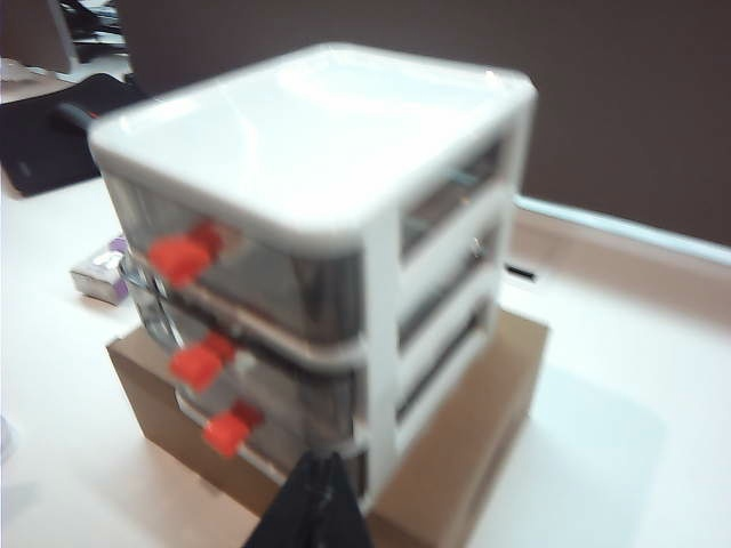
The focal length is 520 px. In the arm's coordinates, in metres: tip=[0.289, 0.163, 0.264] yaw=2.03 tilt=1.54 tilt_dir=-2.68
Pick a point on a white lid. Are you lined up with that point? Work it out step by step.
White lid: at (292, 145)
Where the gripper would land if it went straight down: below the image
Gap right in the image ≈ -0.025 m
Gap up in the image ≈ 0.136 m
Image right, in the arm's axes = (cos(yaw), sin(yaw)) = (cos(2.03), sin(2.03)) = (-0.443, 0.896)
Image up, in the arm's axes = (-sin(yaw), cos(yaw)) = (-0.896, -0.443)
Move = gap right · image right + gap up · image up = -0.025 · (-0.443, 0.896) + 0.136 · (-0.896, -0.443) = (-0.111, -0.083) m
New position = tip + move = (0.289, 0.163) + (-0.111, -0.083) = (0.178, 0.080) m
Length of the move = √((-0.111)² + (-0.083)²) = 0.139 m
Lined up (within 0.02 m)? 0.139 ≥ 0.02, so no
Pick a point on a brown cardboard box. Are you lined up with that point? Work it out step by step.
Brown cardboard box: at (432, 501)
Where the gripper would land if it went straight down: below the image
Gap right in the image ≈ 0.041 m
Gap up in the image ≈ 0.092 m
Image right, in the arm's axes = (cos(yaw), sin(yaw)) = (cos(2.03), sin(2.03)) = (-0.443, 0.896)
Image up, in the arm's axes = (-sin(yaw), cos(yaw)) = (-0.896, -0.443)
Move = gap right · image right + gap up · image up = 0.041 · (-0.443, 0.896) + 0.092 · (-0.896, -0.443) = (-0.101, -0.004) m
New position = tip + move = (0.289, 0.163) + (-0.101, -0.004) = (0.188, 0.159) m
Length of the move = √((-0.101)² + (-0.004)²) = 0.101 m
Lined up (within 0.02 m)? 0.101 ≥ 0.02, so no
